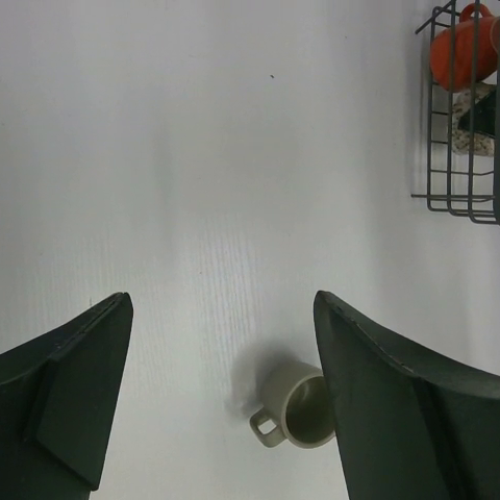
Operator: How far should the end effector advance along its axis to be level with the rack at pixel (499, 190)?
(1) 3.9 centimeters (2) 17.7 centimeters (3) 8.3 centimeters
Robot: (2)
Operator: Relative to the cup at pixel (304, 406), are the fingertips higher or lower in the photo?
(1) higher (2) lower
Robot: (1)
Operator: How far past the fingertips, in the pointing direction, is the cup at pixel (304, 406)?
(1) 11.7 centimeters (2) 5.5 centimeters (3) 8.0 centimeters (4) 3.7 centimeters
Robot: (2)
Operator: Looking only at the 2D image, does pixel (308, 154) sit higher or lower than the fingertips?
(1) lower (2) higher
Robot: (2)
